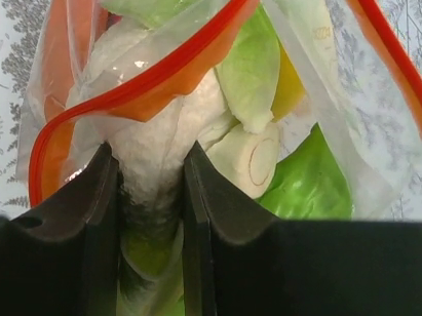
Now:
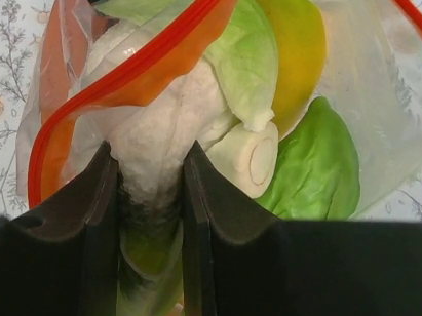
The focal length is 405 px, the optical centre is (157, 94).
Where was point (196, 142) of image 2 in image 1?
moved
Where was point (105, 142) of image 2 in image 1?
moved
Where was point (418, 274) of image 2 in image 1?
on the gripper
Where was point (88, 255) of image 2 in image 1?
on the gripper
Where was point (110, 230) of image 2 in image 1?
on the gripper
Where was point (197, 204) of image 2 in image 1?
on the gripper
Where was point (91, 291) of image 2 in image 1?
on the gripper
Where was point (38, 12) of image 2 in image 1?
out of view
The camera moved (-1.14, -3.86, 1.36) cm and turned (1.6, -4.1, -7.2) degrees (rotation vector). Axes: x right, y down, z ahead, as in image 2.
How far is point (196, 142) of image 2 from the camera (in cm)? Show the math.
In image 1: it moved, so can't triangulate
Estimated depth ≈ 13.0 cm
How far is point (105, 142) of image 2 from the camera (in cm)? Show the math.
In image 1: it moved, so can't triangulate
Estimated depth ≈ 12.7 cm
